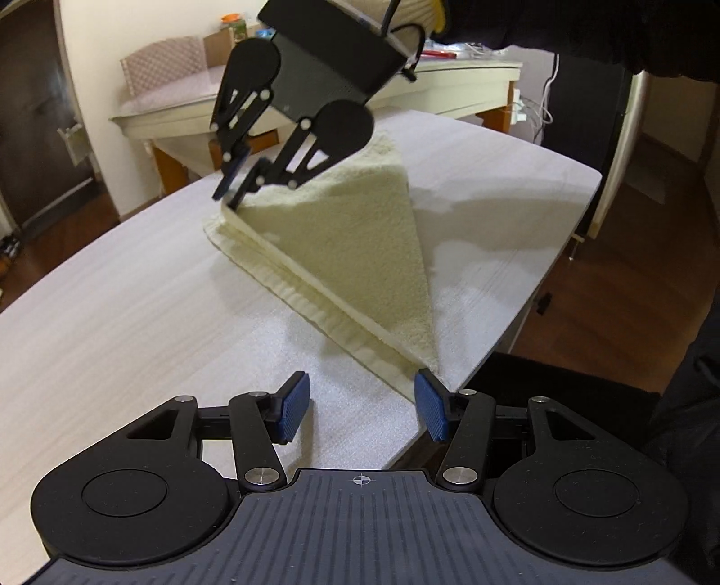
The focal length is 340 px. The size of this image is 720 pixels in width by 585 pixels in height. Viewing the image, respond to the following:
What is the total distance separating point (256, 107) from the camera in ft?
0.682

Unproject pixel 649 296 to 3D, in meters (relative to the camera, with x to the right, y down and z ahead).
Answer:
(1.182, -0.005, 1.001)

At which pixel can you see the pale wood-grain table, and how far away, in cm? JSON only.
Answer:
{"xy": [113, 315], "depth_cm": 21.6}

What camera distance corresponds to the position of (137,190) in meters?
1.491

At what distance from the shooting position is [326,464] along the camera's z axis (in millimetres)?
144

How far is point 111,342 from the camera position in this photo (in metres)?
0.197

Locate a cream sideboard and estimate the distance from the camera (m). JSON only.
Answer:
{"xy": [443, 88], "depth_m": 0.616}

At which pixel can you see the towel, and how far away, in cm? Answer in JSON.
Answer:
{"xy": [342, 234], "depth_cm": 26.3}

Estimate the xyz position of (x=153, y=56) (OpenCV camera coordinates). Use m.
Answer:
(-0.964, -1.119, 1.035)

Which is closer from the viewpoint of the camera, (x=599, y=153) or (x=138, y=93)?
(x=599, y=153)

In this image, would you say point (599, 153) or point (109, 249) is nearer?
point (109, 249)

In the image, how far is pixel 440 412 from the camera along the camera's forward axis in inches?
4.10

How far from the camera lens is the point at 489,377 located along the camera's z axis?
1.174 ft

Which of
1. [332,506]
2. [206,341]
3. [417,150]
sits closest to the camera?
[332,506]

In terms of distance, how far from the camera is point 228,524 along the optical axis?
1.85 inches

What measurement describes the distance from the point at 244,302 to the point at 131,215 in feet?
6.060

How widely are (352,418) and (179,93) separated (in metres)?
0.622

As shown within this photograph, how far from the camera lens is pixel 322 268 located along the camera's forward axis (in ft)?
0.777

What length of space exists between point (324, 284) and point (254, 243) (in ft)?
0.259

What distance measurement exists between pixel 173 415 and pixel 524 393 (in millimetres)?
339
